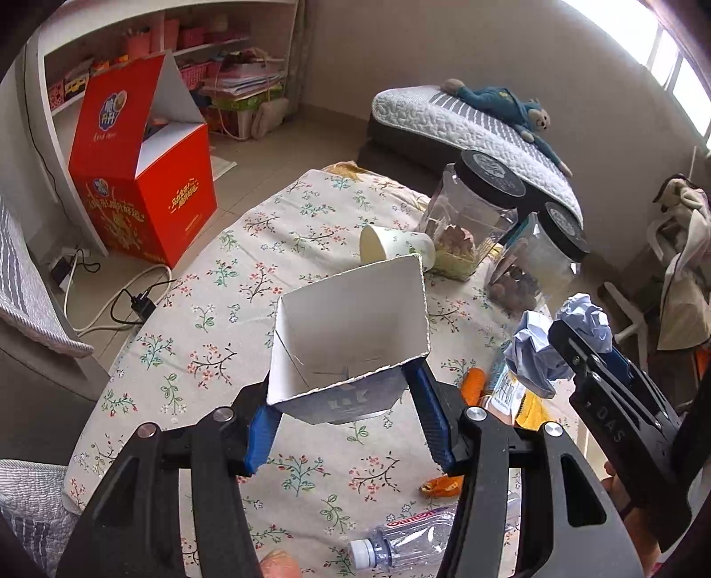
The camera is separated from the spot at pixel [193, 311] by 28.0 cm.
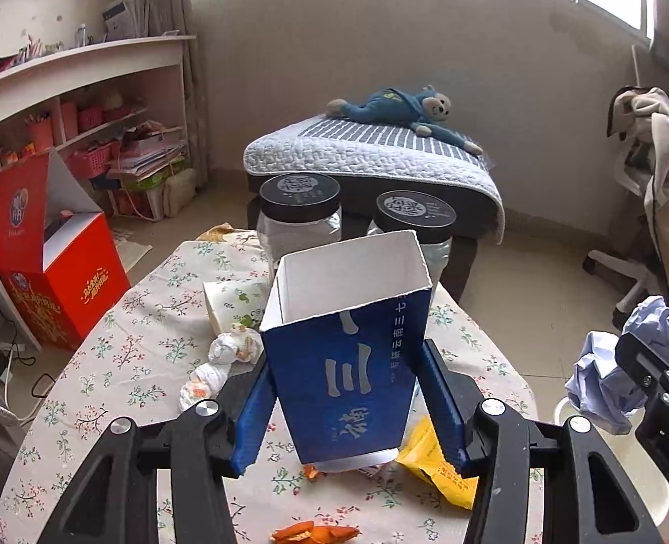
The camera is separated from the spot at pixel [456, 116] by 98.5 cm.
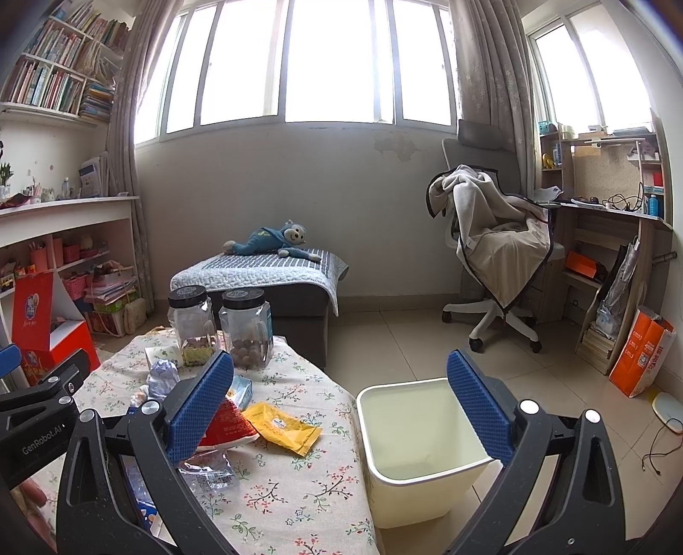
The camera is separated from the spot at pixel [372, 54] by 115.6 cm.
